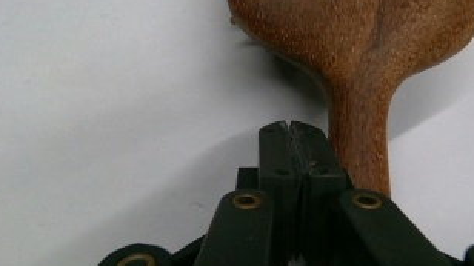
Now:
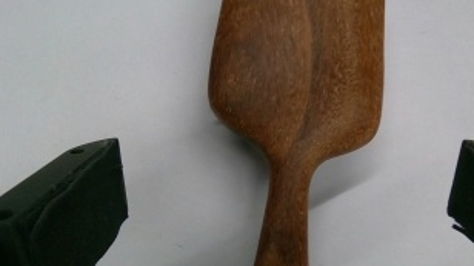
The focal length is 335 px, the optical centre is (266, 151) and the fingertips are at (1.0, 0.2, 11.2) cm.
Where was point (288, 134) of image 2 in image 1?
[354, 43]
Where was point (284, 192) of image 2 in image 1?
[354, 130]
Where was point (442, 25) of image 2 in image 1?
out of view
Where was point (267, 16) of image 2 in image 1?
out of view
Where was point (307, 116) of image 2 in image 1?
[380, 12]
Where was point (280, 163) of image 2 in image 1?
[345, 88]
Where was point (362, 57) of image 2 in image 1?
out of view
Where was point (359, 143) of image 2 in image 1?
[454, 48]
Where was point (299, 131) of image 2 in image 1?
[370, 37]
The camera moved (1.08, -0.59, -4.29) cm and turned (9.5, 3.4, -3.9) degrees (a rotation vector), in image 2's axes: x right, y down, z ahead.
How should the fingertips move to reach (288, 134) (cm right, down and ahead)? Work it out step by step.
Match in image 1: (354, 43)
Lens distortion: small
Corrected for the turn = (354, 43) rotated by (-9.5, -3.4, 3.9) degrees = (335, 108)
Shift in x = 335 - 288 = 47 px
Pixels from centre = 335 - 266 = 69 px
Depth = (focal length * move right - pixels from centre * move ahead) / shift = (335 * 1.08 - 69 * (-4.29)) / 47 = (361.8 - (-296.01)) / 47 = 657.81 / 47 = 14.0 cm
Right of the camera = (x - centre x) * depth / focal length = (288 - 266) * 14.0 / 335 = 0.9 cm
Down from the camera = (y - centre y) * depth / focal length = (134 - 151) * 14.0 / 335 = -0.7 cm
From the fingertips = (right, down, depth) - fingertips = (0.9, -0.7, 14.0) - (1.0, 0.2, 11.2) = (-0.1, -0.9, 2.8) cm
Between the fingers? no
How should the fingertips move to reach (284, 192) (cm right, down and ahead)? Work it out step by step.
Match in image 1: (354, 130)
Lens distortion: small
Corrected for the turn = (354, 130) rotated by (-9.5, -3.4, 3.9) degrees = (333, 191)
Shift in x = 333 - 284 = 49 px
Pixels from centre = 333 - 266 = 67 px
Depth = (focal length * move right - pixels from centre * move ahead) / shift = (335 * 1.08 - 67 * (-4.29)) / 49 = (361.8 - (-287.43)) / 49 = 649.23 / 49 = 13.2 cm
Right of the camera = (x - centre x) * depth / focal length = (284 - 266) * 13.2 / 335 = 0.7 cm
Down from the camera = (y - centre y) * depth / focal length = (192 - 151) * 13.2 / 335 = 1.6 cm
From the fingertips = (right, down, depth) - fingertips = (0.7, 1.6, 13.2) - (1.0, 0.2, 11.2) = (-0.3, 1.4, 2.0) cm
Between the fingers? no
